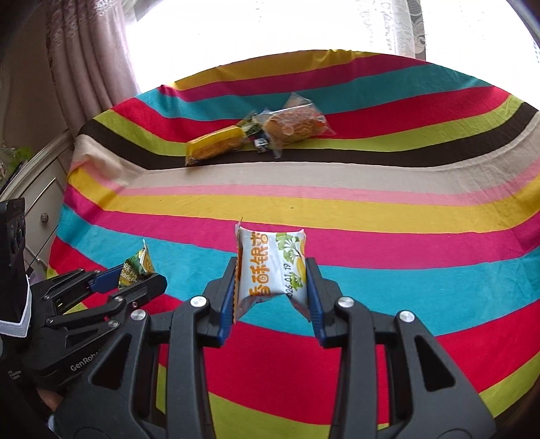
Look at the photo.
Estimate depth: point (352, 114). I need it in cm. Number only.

34.4

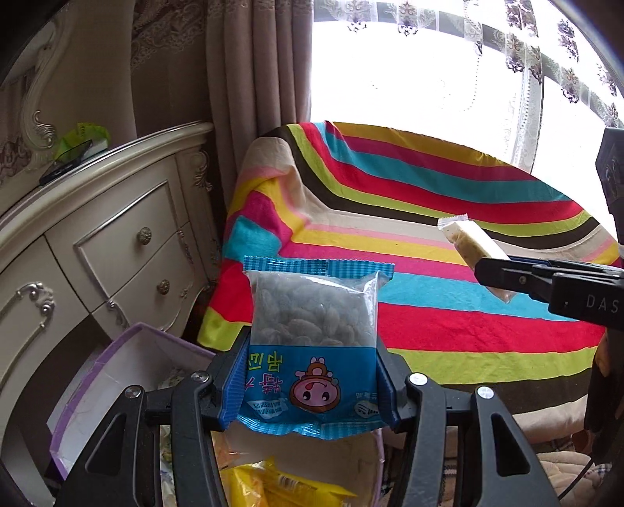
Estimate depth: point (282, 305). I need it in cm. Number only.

10.8

